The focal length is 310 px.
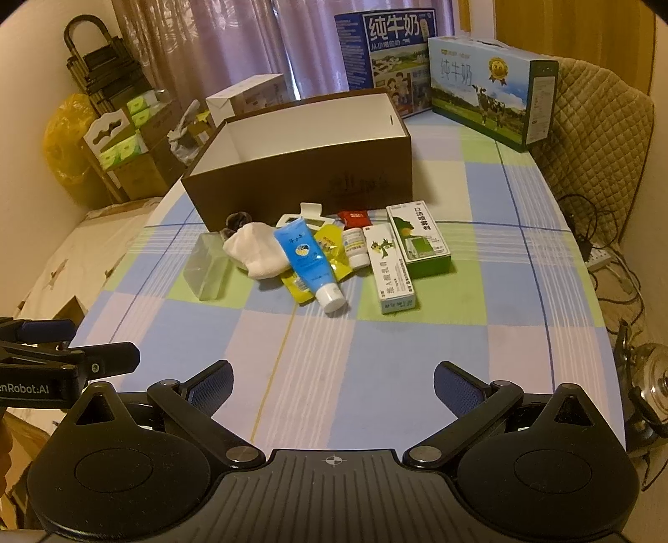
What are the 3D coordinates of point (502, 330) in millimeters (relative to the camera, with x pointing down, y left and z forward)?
(46, -189, 313)

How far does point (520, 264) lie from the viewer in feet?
1.191

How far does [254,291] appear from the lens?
41.4cm

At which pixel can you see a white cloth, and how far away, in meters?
[259,253], 0.397 meters

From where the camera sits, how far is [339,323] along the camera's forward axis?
0.360 metres

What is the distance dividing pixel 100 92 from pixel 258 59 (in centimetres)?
99.3

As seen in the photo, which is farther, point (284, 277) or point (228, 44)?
point (228, 44)

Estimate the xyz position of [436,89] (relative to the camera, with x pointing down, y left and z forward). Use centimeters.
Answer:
(-48.6, -25.0, 61.6)

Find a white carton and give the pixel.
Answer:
[390, 272]

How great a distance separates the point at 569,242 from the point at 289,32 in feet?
5.244

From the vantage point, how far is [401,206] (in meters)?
0.430

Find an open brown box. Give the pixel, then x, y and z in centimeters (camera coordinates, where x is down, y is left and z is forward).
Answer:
[301,176], at (-16.1, 4.7, 42.4)

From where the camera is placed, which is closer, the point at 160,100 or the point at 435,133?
the point at 435,133

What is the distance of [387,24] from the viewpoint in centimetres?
47.4

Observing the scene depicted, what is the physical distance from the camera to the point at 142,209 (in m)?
1.226

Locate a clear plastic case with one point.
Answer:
(207, 267)

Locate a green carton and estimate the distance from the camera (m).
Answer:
(418,238), 0.381 m

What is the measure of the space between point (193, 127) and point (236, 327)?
1.169 metres

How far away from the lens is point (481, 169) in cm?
50.1

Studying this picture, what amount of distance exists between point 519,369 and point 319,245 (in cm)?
28.4

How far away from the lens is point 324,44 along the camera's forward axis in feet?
4.122

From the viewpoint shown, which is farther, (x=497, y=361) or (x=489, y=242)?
(x=489, y=242)

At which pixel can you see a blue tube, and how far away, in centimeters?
[309,263], 38.7 centimeters
